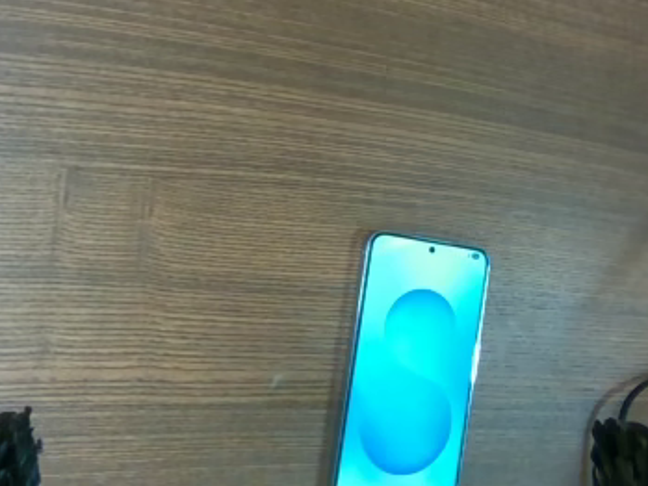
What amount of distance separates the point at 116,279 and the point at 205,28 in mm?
124

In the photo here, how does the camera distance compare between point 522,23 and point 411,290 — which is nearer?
point 411,290

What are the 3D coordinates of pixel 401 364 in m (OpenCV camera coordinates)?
(0.040, 0.061, 0.305)

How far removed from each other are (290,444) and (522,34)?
0.26m

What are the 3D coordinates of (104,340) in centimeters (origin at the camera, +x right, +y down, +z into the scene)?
(-9.7, 4.3, 26.8)

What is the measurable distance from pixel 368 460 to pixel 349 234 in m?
0.11

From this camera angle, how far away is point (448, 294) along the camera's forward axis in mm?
312

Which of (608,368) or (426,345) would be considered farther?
(608,368)

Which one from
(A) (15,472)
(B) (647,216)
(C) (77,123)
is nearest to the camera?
(A) (15,472)

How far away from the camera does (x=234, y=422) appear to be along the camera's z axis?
28.7cm

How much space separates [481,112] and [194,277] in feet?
0.59

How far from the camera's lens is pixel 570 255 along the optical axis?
349 millimetres

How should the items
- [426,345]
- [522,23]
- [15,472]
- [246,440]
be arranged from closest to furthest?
[15,472] < [246,440] < [426,345] < [522,23]

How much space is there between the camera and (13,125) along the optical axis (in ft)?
0.84

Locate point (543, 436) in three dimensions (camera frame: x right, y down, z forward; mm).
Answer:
(125, 111, 342)

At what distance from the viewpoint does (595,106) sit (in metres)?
0.35

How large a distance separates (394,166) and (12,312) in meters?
0.19

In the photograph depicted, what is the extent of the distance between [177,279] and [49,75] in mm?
106

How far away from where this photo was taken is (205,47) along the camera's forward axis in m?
0.28

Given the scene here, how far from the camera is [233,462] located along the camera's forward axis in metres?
0.29

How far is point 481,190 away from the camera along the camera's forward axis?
33.0 centimetres

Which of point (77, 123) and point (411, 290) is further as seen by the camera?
point (411, 290)

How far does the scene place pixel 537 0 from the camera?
0.34 metres
